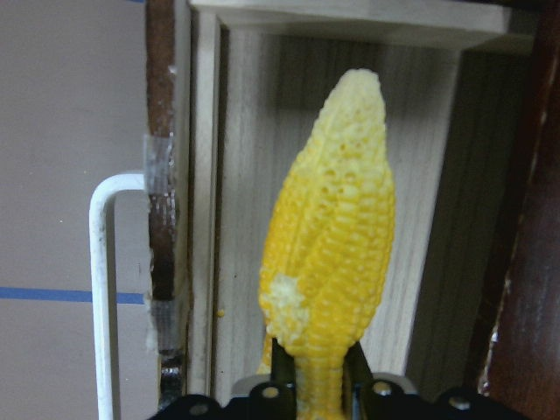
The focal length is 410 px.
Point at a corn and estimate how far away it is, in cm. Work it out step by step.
Position in the image: (329, 240)
Edges: (269, 230), (388, 256)
Apparent size = sqrt((388 - 269)^2 + (256 - 230)^2) = 122 px
True size ≈ 4.0 cm
Depth = focal length * true size / apparent size = 410 * 4.0 / 122 = 13.4 cm
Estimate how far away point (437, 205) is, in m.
0.230
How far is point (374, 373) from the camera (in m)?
0.123
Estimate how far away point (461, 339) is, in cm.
25.3
